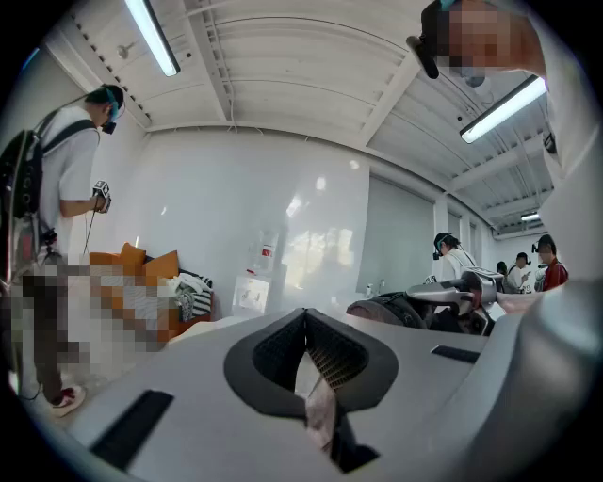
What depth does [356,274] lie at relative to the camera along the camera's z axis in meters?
1.578

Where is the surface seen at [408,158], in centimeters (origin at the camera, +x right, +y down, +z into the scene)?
(154.1, -121.7, 162.2)

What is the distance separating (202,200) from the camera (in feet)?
4.892

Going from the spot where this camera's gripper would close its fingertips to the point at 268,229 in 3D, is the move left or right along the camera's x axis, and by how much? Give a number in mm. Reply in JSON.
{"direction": "left", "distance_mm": 324}

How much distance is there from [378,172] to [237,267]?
2296 mm

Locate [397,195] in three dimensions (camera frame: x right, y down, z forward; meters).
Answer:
(1.461, -0.723, 1.914)

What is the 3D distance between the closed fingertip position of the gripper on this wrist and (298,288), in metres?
1.461

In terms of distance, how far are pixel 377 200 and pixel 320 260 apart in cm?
120.8

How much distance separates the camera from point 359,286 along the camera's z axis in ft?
5.356

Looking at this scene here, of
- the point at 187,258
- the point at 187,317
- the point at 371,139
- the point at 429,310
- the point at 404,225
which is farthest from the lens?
the point at 404,225

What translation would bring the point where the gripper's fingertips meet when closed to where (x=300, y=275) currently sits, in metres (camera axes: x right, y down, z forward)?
(-0.032, 0.307, 1.406)

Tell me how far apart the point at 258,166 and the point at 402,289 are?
2536mm

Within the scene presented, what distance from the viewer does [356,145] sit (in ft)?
5.308

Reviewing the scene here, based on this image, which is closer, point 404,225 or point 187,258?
point 187,258

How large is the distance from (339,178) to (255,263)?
1.412m

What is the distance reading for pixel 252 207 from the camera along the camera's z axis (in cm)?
154.3

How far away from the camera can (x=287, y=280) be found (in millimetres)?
1498

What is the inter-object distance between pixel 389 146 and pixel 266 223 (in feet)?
6.327

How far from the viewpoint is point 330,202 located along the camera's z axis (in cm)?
164.1

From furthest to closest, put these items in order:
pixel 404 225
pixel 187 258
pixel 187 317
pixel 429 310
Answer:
pixel 404 225
pixel 187 258
pixel 187 317
pixel 429 310

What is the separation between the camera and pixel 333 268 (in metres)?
1.558

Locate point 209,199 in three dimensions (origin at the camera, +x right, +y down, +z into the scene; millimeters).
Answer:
(-1109, -516, 1502)

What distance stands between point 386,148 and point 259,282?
89.92 inches

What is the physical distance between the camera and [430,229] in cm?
192.8

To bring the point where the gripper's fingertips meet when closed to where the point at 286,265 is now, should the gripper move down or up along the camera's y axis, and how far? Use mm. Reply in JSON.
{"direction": "down", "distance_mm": 204}

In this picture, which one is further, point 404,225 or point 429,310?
point 404,225
